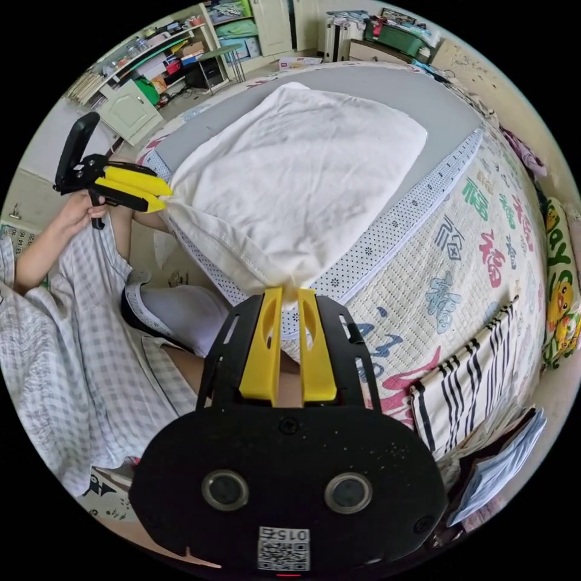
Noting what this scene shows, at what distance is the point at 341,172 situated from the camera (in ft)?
0.59

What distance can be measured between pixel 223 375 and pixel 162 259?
96.7cm

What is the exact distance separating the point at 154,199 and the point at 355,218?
0.902 feet

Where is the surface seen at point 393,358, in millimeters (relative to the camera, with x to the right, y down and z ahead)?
(144, 89, 210)

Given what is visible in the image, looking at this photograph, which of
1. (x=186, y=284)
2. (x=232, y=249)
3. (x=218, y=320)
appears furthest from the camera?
(x=186, y=284)

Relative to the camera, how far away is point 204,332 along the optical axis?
1.588 ft

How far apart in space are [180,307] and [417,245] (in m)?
0.58

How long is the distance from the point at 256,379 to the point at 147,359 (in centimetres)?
25.7

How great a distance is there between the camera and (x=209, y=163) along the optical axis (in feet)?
0.63

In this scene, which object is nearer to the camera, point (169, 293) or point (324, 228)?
point (324, 228)

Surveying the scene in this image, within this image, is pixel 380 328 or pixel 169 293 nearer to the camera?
pixel 380 328

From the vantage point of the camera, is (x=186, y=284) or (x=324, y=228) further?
(x=186, y=284)

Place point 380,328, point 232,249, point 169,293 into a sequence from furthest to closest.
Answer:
point 169,293 → point 380,328 → point 232,249

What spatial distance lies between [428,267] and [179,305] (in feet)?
1.95

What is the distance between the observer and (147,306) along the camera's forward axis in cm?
30.0

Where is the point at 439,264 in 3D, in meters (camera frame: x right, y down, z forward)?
(0.229, -0.049, 0.206)

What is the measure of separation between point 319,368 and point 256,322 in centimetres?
4.1

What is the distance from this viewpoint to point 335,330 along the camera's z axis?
0.279 feet

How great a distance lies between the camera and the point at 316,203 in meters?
0.18

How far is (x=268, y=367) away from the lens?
6.8cm

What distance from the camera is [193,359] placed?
0.26 m

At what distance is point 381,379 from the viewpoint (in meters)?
0.21

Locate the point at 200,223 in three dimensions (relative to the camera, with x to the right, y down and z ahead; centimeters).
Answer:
(-11.6, -9.1, 18.4)
